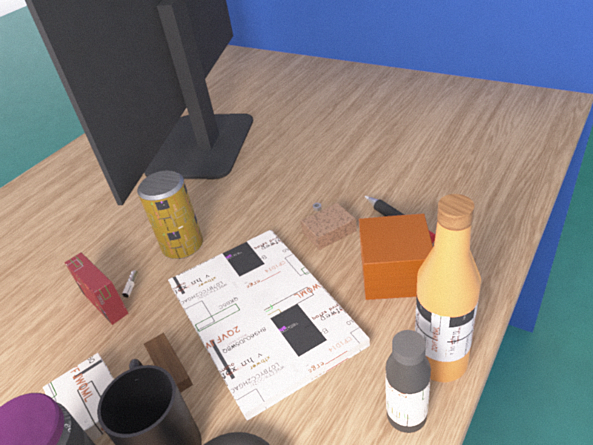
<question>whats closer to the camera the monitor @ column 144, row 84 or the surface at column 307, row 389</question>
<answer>the surface at column 307, row 389</answer>
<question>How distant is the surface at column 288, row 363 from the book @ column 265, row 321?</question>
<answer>7.1 centimetres</answer>
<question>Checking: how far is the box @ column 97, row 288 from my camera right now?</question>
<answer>65.7 centimetres</answer>
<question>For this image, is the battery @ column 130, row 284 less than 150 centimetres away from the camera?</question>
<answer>yes</answer>
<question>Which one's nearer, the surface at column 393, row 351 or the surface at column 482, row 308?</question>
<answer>the surface at column 393, row 351</answer>
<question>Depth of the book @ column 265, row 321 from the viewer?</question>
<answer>64.7 centimetres</answer>
